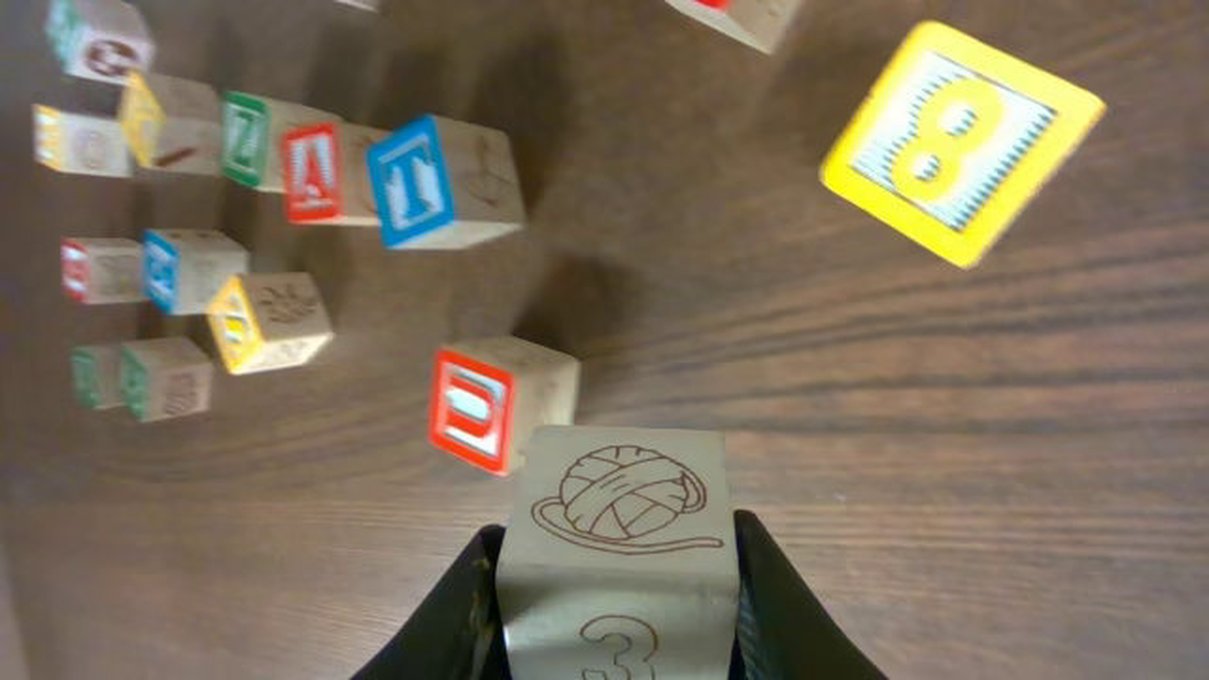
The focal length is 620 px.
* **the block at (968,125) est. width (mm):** 31
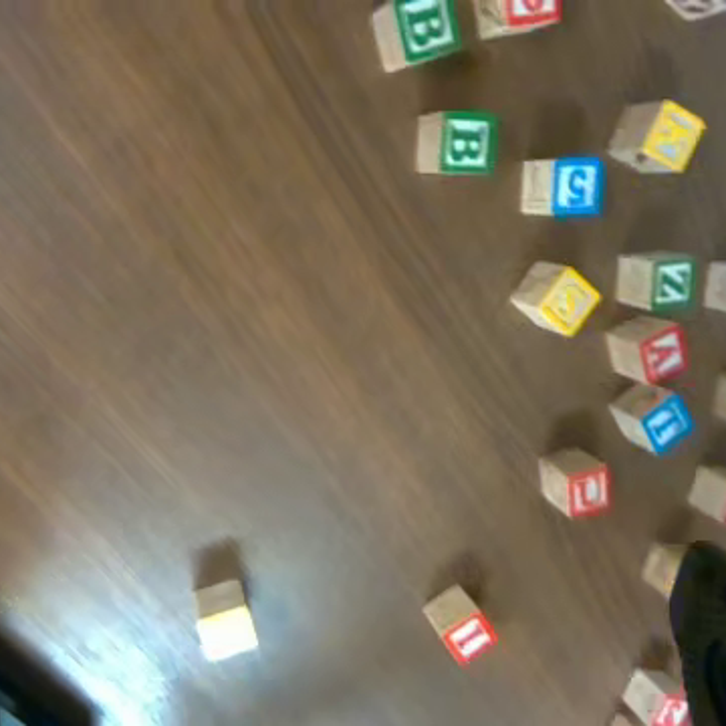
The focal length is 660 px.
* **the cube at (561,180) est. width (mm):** 42
